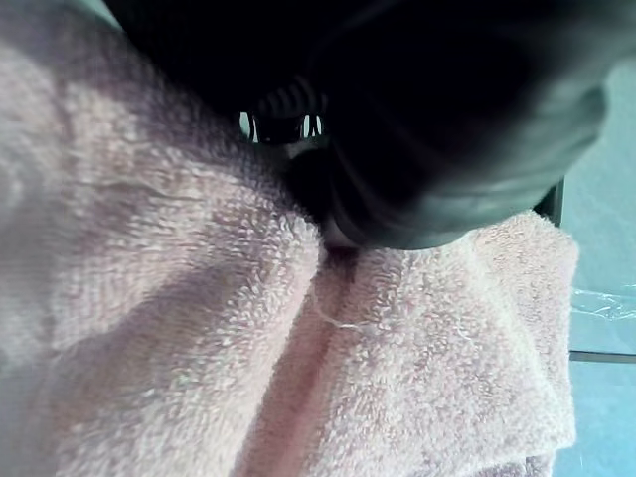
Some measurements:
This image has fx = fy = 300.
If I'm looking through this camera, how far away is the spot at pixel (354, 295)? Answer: 8.2 cm.
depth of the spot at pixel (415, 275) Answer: 8.2 cm.
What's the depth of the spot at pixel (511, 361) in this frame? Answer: 9.3 cm.
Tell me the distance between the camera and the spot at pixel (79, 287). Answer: 7.7 cm.
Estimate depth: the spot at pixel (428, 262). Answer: 8.3 cm.
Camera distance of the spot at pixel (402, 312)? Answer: 8.2 cm.
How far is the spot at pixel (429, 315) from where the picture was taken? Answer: 8.5 cm.
